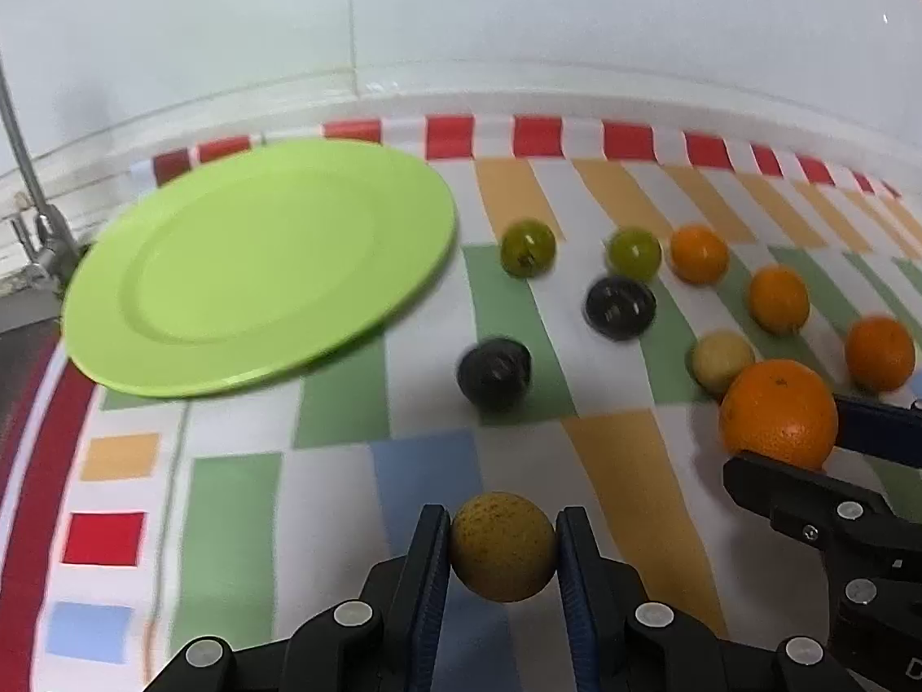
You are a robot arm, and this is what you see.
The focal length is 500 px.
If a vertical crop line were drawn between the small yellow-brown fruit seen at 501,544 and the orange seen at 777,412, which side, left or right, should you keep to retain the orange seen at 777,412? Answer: right
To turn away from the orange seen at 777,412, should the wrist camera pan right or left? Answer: left
